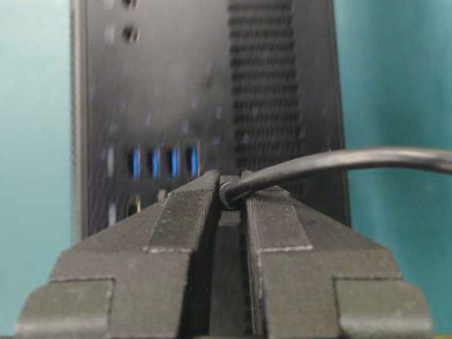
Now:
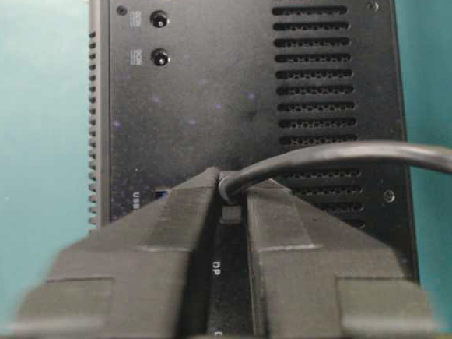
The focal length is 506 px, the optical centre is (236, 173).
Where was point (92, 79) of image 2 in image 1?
[72, 55]
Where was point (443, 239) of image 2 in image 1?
[400, 213]
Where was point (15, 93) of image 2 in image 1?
[4, 79]
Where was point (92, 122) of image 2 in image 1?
[72, 93]
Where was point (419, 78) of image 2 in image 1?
[379, 65]
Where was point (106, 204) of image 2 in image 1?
[84, 160]
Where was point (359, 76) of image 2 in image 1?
[301, 52]
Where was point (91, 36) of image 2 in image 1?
[71, 17]
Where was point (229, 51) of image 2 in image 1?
[190, 30]
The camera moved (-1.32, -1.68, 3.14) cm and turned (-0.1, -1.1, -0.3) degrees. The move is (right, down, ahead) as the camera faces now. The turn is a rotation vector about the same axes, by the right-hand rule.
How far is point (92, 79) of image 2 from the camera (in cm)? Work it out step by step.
Match in image 1: (72, 55)
Lens distortion: small
With the camera's turn undone = (72, 55) rotated by (0.1, 1.1, 0.3) degrees = (83, 54)
Shift in y = 54 − 79 = -25 px
Pixels from centre = 54 − 173 = -119 px
Depth = (focal length × move down − pixels from centre × move ahead) ÷ shift = (506 × (-1.68) − (-119) × 3.14) ÷ (-25) = (-850.08 − (-373.66)) ÷ (-25) = -476.42 ÷ (-25) = 19.1 cm
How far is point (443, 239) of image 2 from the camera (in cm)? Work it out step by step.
Match in image 1: (400, 213)
Lens distortion: small
With the camera's turn undone = (400, 213) rotated by (0.1, 1.1, 0.3) degrees = (411, 213)
Shift in x = 411 − 443 = -32 px
Pixels from centre = 411 − 236 = 175 px
Depth = (focal length × move right − pixels from centre × move ahead) ÷ shift = (506 × (-1.32) − 175 × 3.14) ÷ (-32) = (-667.92 − 549.5) ÷ (-32) = -1217.42 ÷ (-32) = 38.0 cm
